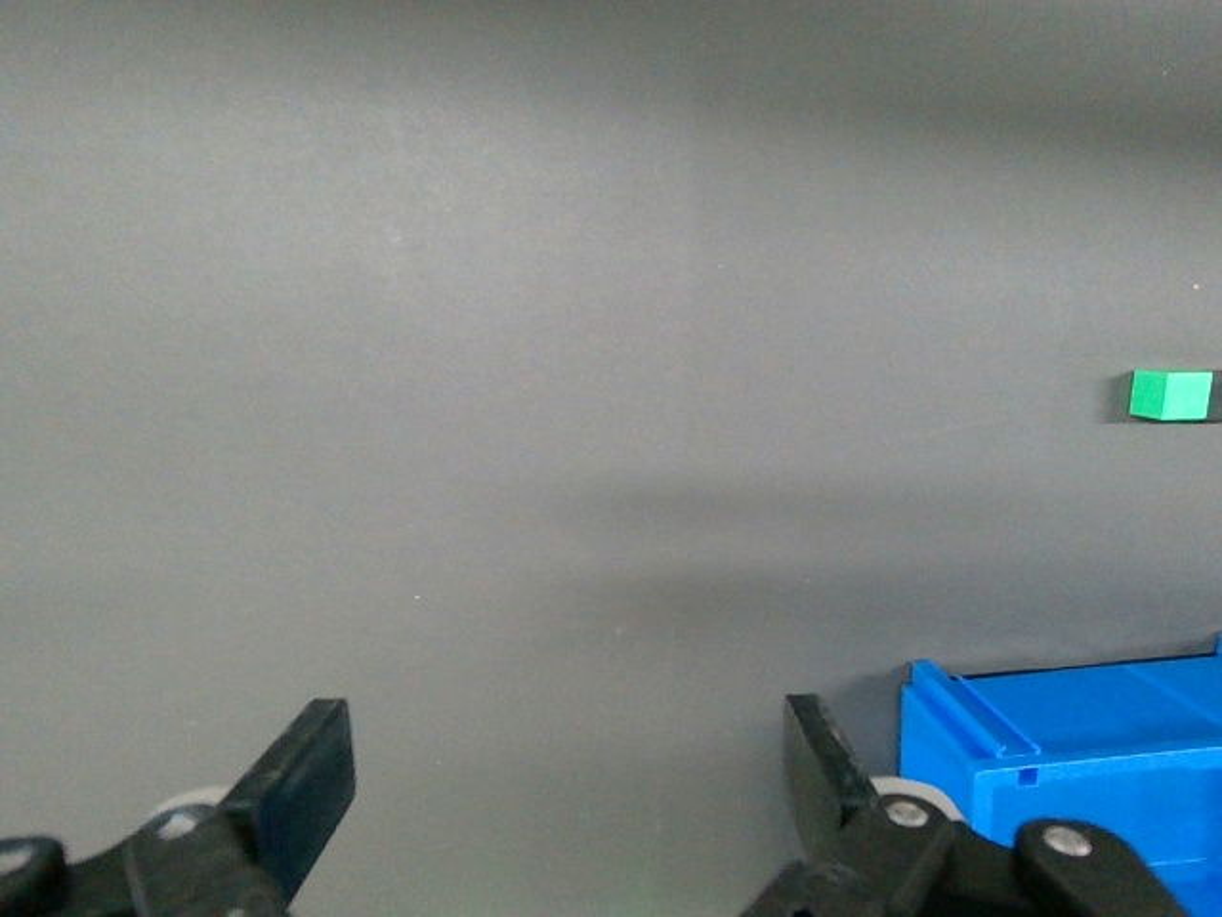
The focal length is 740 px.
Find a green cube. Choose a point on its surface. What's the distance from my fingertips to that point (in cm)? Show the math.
Where the fingertips would meet: at (570, 746), depth: about 16.4 cm
Green cube: at (1165, 392), depth: about 54.8 cm
Ahead = object depth - fingertip depth = 54.8 - 16.4 = 38.4 cm
Right of the fingertips: about 42.1 cm
Down from the fingertips: about -11.8 cm
Distance = sqrt(ahead^2 + right^2 + down^2) = sqrt(38.4^2 + 42.1^2 + (-11.8)^2) = 58.2 cm
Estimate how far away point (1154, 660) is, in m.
0.631
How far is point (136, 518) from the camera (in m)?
0.548
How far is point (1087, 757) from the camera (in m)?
0.477
